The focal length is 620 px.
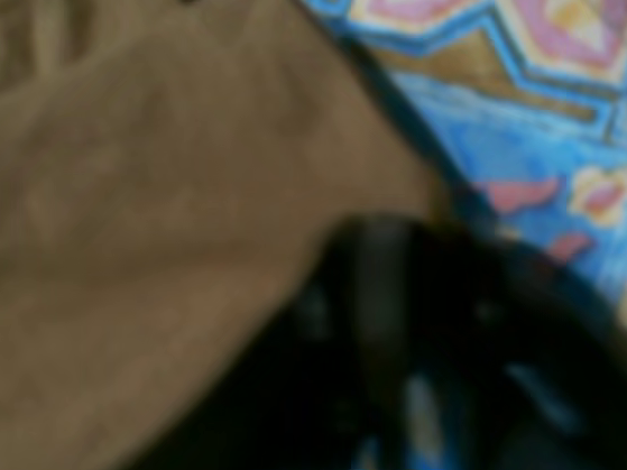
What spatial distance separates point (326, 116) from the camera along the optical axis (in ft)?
0.409

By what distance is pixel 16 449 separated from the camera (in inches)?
5.24

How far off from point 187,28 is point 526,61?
7.2cm

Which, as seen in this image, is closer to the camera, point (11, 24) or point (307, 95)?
point (307, 95)

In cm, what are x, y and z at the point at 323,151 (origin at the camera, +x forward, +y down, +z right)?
(12.3, -1.6, 0.3)

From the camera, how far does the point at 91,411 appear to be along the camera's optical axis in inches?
5.06

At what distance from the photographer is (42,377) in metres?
0.137

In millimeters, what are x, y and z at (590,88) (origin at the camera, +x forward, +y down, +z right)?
(116, -29, 54)

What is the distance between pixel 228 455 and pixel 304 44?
0.093 meters

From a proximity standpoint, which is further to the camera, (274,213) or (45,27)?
(45,27)

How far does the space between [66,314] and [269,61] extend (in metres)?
0.068

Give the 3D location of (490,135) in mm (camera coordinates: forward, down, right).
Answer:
(122, -20, 36)

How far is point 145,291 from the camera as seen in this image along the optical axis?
0.133m

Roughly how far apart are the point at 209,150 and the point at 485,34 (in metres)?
0.062

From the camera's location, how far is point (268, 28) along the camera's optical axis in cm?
13.7

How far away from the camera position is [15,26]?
170 millimetres

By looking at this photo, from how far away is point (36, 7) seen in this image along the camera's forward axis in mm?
169

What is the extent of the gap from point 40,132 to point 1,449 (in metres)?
0.068

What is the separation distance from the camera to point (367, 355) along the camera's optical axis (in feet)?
0.288

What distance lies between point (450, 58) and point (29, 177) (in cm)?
9.5
